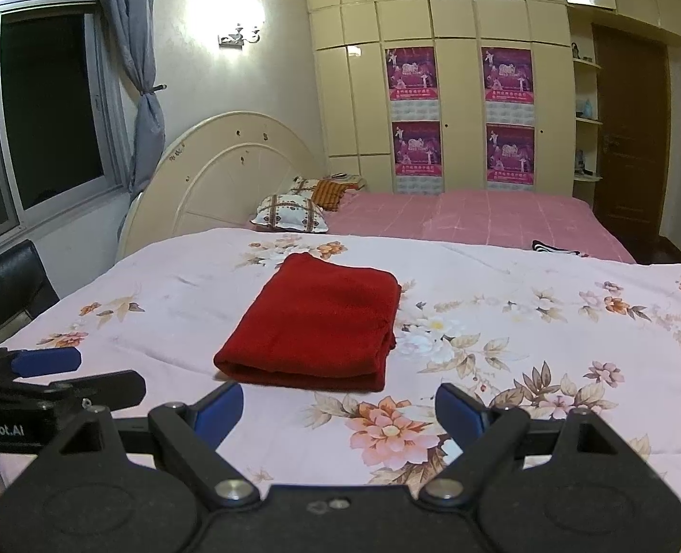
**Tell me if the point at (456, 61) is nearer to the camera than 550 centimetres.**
yes

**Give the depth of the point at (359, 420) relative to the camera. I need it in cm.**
36.7 centimetres

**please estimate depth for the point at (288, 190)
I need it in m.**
2.296 metres

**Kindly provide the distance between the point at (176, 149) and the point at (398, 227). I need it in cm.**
110.0 centimetres

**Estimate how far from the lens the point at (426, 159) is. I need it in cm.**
265.3 centimetres

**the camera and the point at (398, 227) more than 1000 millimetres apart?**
yes

